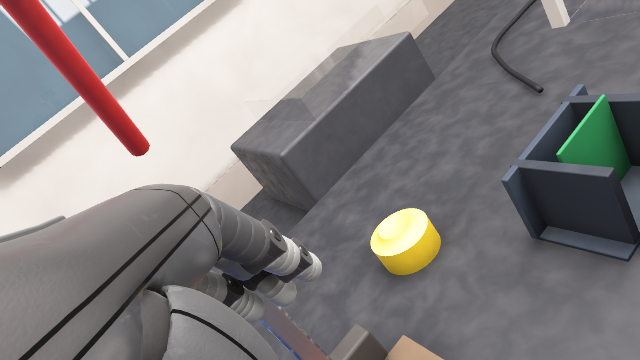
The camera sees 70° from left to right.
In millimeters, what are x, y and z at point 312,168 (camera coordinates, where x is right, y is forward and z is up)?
(-18, 1116, 28)

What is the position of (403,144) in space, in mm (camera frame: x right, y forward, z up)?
(185, 1023, 79)

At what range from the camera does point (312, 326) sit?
74.3cm

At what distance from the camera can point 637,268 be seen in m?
0.507

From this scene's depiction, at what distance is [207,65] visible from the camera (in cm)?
227.9

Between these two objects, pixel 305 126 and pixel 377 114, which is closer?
pixel 305 126

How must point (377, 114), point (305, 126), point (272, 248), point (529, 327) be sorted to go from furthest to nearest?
point (377, 114)
point (305, 126)
point (529, 327)
point (272, 248)

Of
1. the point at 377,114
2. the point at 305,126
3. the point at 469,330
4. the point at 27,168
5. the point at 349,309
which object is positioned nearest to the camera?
the point at 469,330

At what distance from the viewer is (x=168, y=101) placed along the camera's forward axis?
220.7 cm

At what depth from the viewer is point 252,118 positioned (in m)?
2.430

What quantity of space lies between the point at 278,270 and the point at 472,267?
0.544m

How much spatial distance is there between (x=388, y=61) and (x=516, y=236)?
679mm

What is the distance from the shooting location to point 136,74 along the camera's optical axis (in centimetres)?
212.2

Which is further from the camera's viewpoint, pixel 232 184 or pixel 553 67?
pixel 232 184

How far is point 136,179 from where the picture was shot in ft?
7.139

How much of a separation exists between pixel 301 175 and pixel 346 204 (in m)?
0.178

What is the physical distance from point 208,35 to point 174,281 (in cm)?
235.6

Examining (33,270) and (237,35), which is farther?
(237,35)

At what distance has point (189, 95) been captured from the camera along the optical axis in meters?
2.253

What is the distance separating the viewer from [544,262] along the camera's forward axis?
22.92 inches

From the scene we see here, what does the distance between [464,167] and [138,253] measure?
806 millimetres

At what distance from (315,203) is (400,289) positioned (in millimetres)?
483

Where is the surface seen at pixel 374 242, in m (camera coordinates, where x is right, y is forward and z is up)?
(0.087, 0.734, -0.099)
